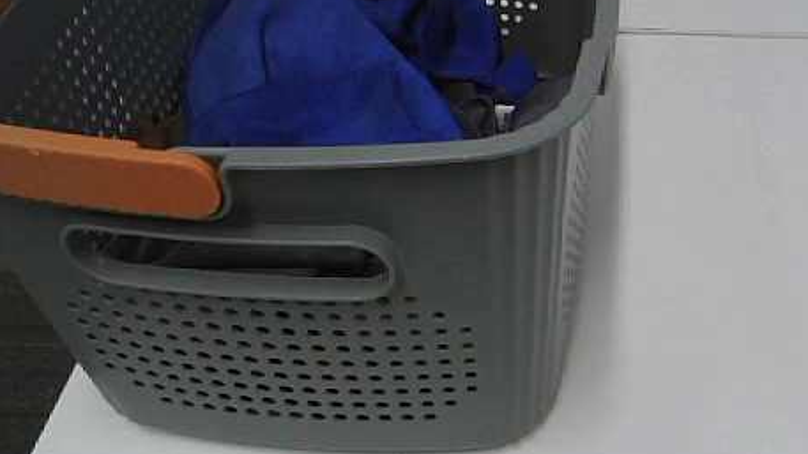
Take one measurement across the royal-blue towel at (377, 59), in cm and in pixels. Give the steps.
Physical span ≈ 21.0 cm
Opposite edges: (190, 59), (527, 59)
Apparent span = 527 - 190 = 337 px
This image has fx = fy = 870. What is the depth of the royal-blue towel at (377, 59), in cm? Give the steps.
Distance = focal length · physical span / apparent span = 870 · 21.0 / 337 = 54.2 cm
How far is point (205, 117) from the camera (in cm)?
45.2
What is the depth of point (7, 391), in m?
1.257
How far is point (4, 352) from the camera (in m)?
1.305
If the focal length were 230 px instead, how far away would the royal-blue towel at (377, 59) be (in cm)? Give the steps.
Distance = focal length · physical span / apparent span = 230 · 21.0 / 337 = 14.3 cm
